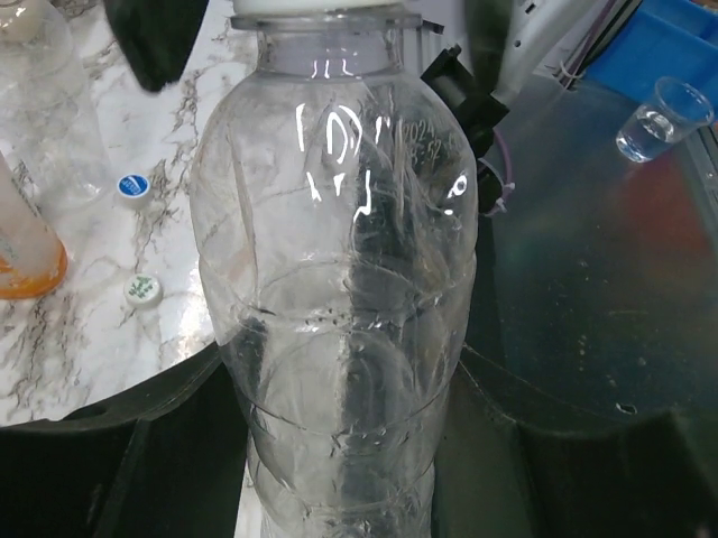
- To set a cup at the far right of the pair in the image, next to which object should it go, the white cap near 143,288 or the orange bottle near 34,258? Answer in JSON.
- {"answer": "the white cap"}
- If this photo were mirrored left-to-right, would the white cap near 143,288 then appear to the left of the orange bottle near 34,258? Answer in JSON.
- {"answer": "yes"}
